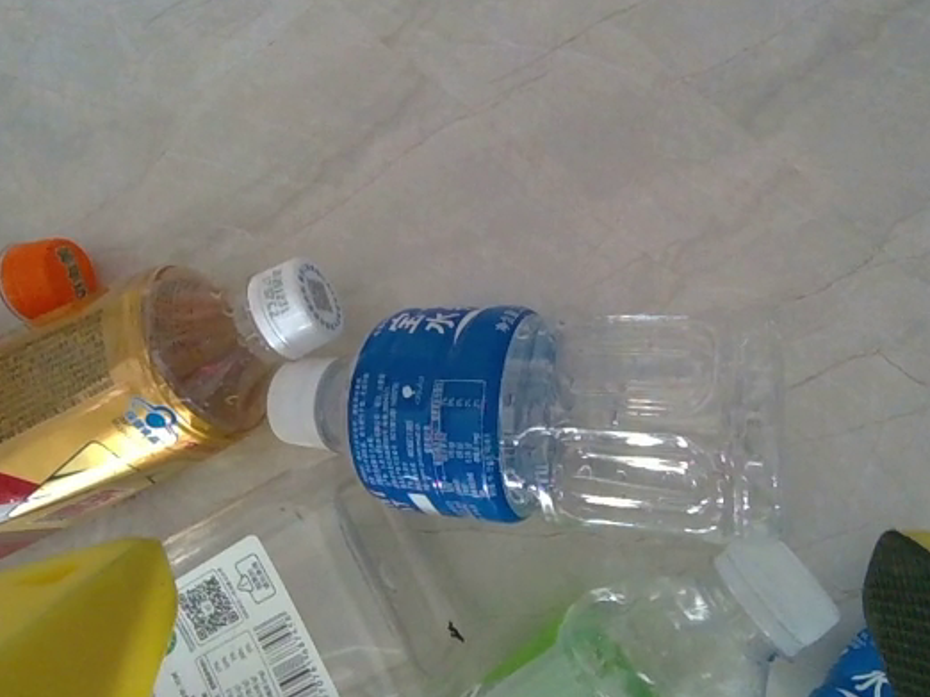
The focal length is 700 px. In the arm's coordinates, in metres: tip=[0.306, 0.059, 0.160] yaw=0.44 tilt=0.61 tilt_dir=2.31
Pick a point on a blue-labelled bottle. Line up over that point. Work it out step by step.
Blue-labelled bottle: pixel (535, 423)
Going straight down, the gripper lands at: (589, 485)
Offset right in the image: about -0.014 m
Offset up in the image: about 0.015 m
Image right, in the arm's axes = (cos(yaw), sin(yaw)) = (cos(0.44), sin(0.44)) = (0.905, 0.426)
Image up, in the arm's axes = (-sin(yaw), cos(yaw)) = (-0.426, 0.905)
Move = offset right * image right + offset up * image up = -0.014 * (0.905, 0.426) + 0.015 * (-0.426, 0.905) = (-0.019, 0.008) m
Goal = tip + move = (0.306, 0.059) + (-0.019, 0.008) = (0.287, 0.067) m
Distance to move = sqrt((-0.019)^2 + 0.008^2) = 0.021 m
Lined up before moving (within 0.02 m)? 0.021 >= 0.02, so no
